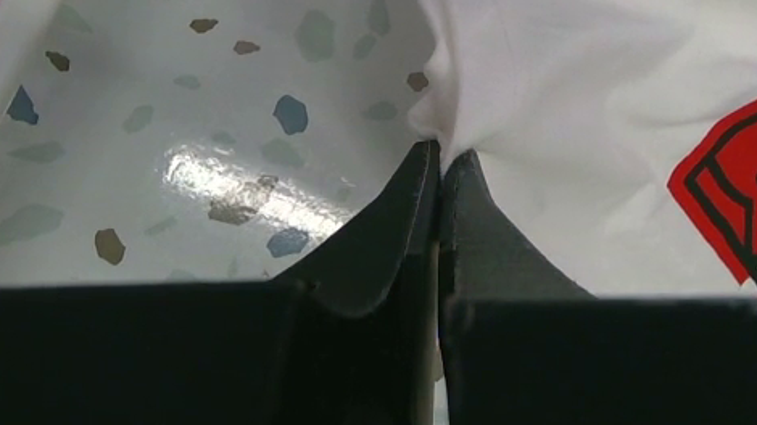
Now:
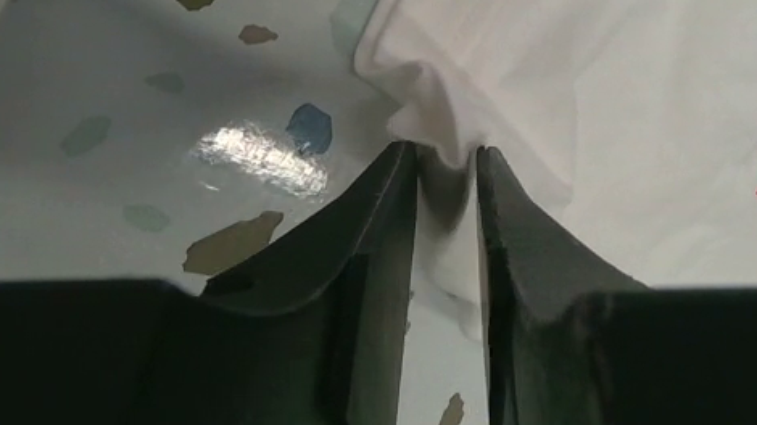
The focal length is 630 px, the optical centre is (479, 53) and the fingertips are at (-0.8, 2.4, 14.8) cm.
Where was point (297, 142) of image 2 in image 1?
[281, 123]
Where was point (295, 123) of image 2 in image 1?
[279, 109]
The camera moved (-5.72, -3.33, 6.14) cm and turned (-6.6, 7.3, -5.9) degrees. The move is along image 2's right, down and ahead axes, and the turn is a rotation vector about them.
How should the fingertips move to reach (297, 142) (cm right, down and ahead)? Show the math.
In image 1: (281, 123)
Lens distortion: small
With the camera's turn undone = (281, 123) rotated by (6.6, -7.3, 5.9) degrees = (187, 26)
Disparity in y = 26 - 142 = -116 px
Pixels from centre = 26 - 53 = -27 px
Depth = (focal length * move down - pixels from centre * move ahead) / disparity = (630 * (-3.33) - (-27) * 6.14) / (-116) = (-2097.9 - (-165.78)) / (-116) = -1932.12 / (-116) = 16.7 cm
Right of the camera = (x - centre x) * depth / focal length = (297 - 479) * 16.7 / 630 = -4.8 cm
Down from the camera = (y - centre y) * depth / focal length = (142 - 53) * 16.7 / 630 = 2.4 cm
Offset = (right, down, depth) - fingertips = (-4.8, 2.4, 16.7) - (-0.8, 2.4, 14.8) = (-4.0, 0.0, 1.9) cm
Would closing now pinch that exact spot? maybe
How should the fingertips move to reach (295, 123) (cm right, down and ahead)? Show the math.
In image 1: (279, 109)
Lens distortion: small
With the camera's turn undone = (279, 109) rotated by (6.6, -7.3, 5.9) degrees = (186, 11)
Disparity in y = 11 - 123 = -112 px
Pixels from centre = 11 - 53 = -42 px
Depth = (focal length * move down - pixels from centre * move ahead) / disparity = (630 * (-3.33) - (-42) * 6.14) / (-112) = (-2097.9 - (-257.88)) / (-112) = -1840.02 / (-112) = 16.4 cm
Right of the camera = (x - centre x) * depth / focal length = (295 - 479) * 16.4 / 630 = -4.8 cm
Down from the camera = (y - centre y) * depth / focal length = (123 - 53) * 16.4 / 630 = 1.8 cm
Offset = (right, down, depth) - fingertips = (-4.8, 1.8, 16.4) - (-0.8, 2.4, 14.8) = (-4.0, -0.6, 1.6) cm
Would closing now pinch that exact spot? no
